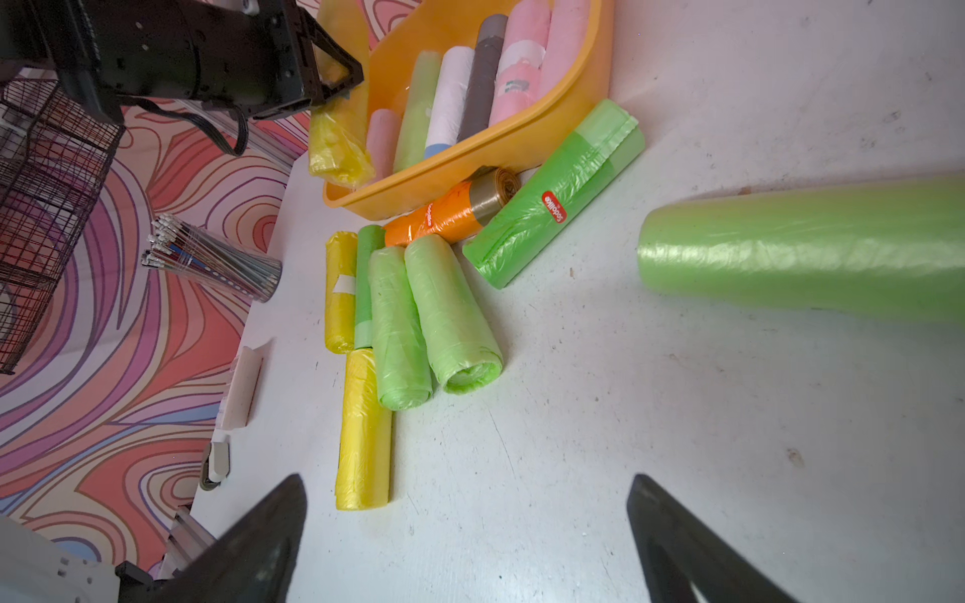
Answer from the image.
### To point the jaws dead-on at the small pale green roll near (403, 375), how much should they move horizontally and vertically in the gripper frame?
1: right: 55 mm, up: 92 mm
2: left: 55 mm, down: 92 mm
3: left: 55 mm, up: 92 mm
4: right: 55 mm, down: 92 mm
2

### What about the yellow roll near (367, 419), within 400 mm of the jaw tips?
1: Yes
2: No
1

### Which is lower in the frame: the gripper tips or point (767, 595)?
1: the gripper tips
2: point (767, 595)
2

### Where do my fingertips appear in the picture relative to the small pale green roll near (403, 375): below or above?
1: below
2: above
1

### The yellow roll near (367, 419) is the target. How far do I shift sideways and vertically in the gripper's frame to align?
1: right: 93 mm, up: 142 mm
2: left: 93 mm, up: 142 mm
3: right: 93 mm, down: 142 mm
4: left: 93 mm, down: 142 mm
4

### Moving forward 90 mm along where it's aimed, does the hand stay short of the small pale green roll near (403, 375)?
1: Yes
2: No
1

